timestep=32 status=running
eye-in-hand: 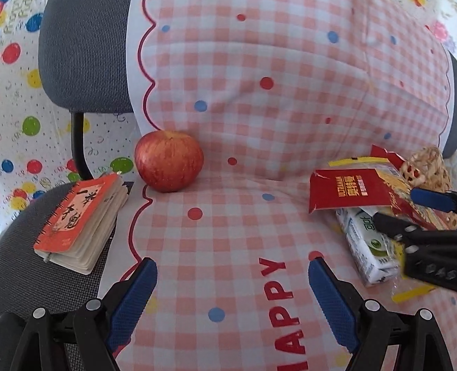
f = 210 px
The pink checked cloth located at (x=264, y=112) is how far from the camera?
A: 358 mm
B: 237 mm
B: 237 mm
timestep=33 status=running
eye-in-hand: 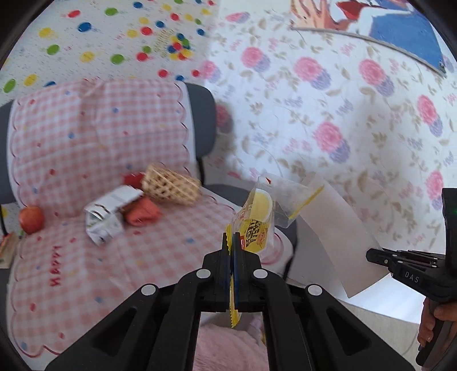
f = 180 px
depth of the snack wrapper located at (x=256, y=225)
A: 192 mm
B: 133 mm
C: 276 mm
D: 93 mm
B: 133 mm
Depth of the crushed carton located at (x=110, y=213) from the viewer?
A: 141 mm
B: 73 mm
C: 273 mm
C: 273 mm
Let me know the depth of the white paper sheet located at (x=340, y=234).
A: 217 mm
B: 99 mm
A: 217 mm
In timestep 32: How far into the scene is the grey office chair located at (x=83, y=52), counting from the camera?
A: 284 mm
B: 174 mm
B: 174 mm
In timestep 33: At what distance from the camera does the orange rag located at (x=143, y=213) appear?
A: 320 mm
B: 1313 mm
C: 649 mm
A: 320 mm
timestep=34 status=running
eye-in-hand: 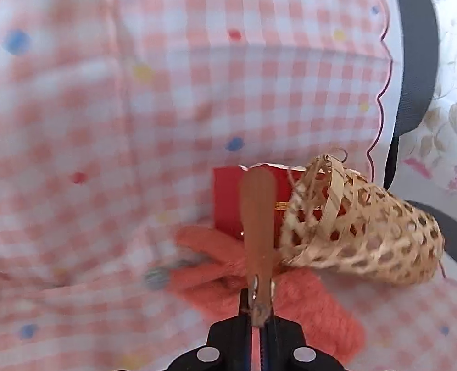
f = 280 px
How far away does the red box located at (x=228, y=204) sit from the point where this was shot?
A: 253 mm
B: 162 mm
A: 253 mm
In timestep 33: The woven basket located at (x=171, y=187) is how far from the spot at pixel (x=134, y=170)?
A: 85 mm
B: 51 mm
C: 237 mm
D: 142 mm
D: 142 mm
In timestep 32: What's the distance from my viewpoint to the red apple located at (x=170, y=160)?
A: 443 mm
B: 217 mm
B: 217 mm
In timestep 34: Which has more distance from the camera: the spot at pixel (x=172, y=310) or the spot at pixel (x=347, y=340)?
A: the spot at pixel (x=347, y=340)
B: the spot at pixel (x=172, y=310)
B: the spot at pixel (x=172, y=310)
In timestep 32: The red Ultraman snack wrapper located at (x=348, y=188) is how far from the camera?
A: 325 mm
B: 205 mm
B: 205 mm
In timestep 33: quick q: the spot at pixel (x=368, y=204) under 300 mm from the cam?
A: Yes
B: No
B: No
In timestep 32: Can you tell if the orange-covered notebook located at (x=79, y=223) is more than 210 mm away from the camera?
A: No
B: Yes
A: No
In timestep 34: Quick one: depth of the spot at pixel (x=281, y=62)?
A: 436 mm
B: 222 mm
B: 222 mm
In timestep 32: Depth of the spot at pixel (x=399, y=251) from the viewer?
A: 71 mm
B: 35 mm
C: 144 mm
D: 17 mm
C: 144 mm
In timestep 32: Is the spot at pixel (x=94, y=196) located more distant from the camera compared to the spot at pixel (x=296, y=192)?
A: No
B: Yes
A: No
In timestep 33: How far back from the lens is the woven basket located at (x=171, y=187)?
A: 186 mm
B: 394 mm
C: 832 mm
B: 394 mm
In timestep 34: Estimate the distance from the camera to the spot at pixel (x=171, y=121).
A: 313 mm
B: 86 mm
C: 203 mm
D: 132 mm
C: 203 mm
